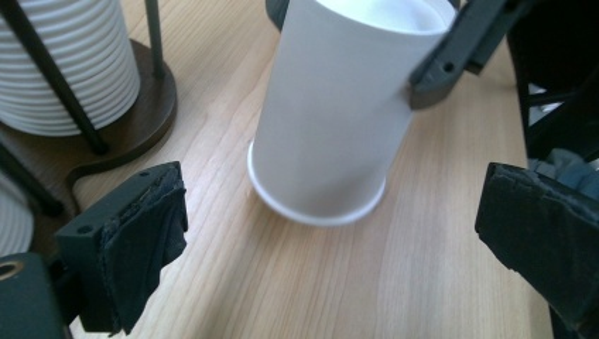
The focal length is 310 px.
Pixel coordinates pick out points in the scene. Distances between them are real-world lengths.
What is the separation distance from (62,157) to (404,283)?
7.97 inches

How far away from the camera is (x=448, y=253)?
20.0 centimetres

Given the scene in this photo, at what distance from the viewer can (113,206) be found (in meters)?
0.06

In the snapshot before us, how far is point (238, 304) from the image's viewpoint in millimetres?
155

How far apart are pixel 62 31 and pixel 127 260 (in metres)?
0.12

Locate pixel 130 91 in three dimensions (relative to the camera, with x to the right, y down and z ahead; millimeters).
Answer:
(-99, -46, 179)

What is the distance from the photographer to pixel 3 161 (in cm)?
10.8

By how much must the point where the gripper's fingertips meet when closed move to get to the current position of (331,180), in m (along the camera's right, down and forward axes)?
(0.004, -0.003, 0.021)

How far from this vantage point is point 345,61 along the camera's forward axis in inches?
3.81

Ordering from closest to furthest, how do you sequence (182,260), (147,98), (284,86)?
(284,86) < (182,260) < (147,98)

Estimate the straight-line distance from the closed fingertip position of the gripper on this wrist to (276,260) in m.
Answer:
0.08

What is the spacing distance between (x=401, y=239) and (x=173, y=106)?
169 millimetres

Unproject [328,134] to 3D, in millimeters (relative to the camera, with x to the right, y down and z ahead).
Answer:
(11, -13, 118)

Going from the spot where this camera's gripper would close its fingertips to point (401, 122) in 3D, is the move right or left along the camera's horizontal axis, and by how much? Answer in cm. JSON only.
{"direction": "right", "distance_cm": 3.0}

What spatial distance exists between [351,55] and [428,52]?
0.03m

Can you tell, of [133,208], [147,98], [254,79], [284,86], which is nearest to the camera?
[133,208]

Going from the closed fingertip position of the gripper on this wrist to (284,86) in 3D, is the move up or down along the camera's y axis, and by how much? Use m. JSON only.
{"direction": "up", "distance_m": 0.039}

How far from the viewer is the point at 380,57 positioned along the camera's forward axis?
0.09 meters

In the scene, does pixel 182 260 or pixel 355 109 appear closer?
pixel 355 109

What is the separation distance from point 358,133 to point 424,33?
0.04 meters

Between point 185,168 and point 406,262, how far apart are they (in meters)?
0.15

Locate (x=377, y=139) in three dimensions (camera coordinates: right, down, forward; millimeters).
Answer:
(31, -12, 120)

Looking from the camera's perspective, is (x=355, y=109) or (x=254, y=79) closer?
(x=355, y=109)

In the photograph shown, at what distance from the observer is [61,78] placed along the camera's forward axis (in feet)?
0.40

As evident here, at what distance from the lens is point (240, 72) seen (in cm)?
23.6

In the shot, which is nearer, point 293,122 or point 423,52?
point 423,52

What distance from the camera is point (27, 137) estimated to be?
0.525 feet
